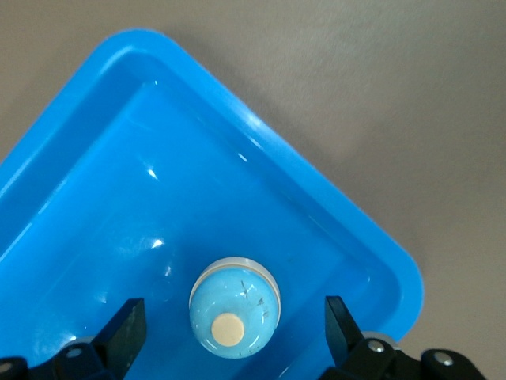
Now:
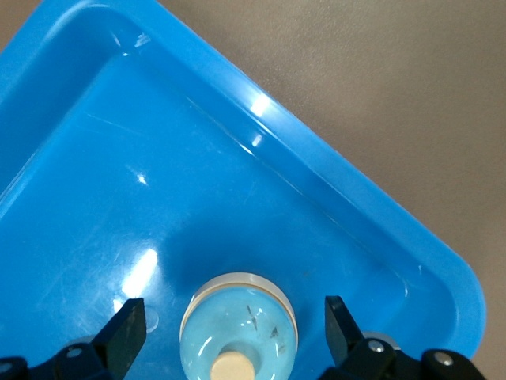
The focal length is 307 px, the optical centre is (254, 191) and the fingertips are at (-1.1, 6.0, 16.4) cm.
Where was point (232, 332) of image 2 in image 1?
[228, 300]
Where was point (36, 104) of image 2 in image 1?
[86, 121]
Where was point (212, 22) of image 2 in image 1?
[223, 59]
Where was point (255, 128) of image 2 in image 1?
[252, 146]
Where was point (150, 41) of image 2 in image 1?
[175, 76]
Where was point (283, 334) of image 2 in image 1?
[267, 303]
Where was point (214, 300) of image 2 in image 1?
[216, 276]
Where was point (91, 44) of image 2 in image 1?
[130, 77]
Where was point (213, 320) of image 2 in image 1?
[215, 292]
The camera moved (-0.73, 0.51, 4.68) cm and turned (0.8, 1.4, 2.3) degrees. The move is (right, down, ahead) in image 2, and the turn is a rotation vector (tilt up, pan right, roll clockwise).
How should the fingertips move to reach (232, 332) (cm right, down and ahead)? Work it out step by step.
In image 1: (228, 300)
Lens distortion: small
With the camera's turn undone = (228, 300) rotated by (-0.8, -1.4, -2.3) degrees = (225, 306)
Disparity in y = 306 − 332 = -26 px
Pixels from centre = 306 − 191 = 115 px
Depth = (focal length × move down − pixels from centre × move ahead) / disparity = (307 × 0.51 − 115 × 4.68) / (-26) = (156.57 − 538.2) / (-26) = -381.63 / (-26) = 14.7 cm
Right of the camera = (x − centre x) × depth / focal length = (232 − 254) × 14.7 / 307 = -1.1 cm
Down from the camera = (y − centre y) × depth / focal length = (332 − 191) × 14.7 / 307 = 6.8 cm
Offset = (right, down, depth) − fingertips = (-1.1, 6.8, 14.7) − (-1.1, 6.0, 16.4) = (0.0, 0.8, -1.7) cm
If I closed now, would that point be between the fingertips? yes
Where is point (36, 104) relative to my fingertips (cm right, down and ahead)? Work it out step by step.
In image 1: (86, 121)
Lens distortion: small
With the camera's turn undone = (86, 121) rotated by (-0.8, -1.4, -2.3) degrees = (74, 132)
Disparity in x = 74 − 36 = 38 px
Pixels from centre = 74 − 254 = -180 px
Depth = (focal length × move right − pixels from centre × move ahead) / disparity = (307 × (-0.73) − (-180) × 4.68) / 38 = (-224.11 − (-842.4)) / 38 = 618.29 / 38 = 16.3 cm
Right of the camera = (x − centre x) × depth / focal length = (36 − 254) × 16.3 / 307 = -11.6 cm
Down from the camera = (y − centre y) × depth / focal length = (104 − 191) × 16.3 / 307 = -4.6 cm
Offset = (right, down, depth) − fingertips = (-11.6, -4.6, 16.3) − (-1.1, 6.0, 16.4) = (-10.5, -10.6, -0.1) cm
If I closed now, would that point be between the fingertips? no
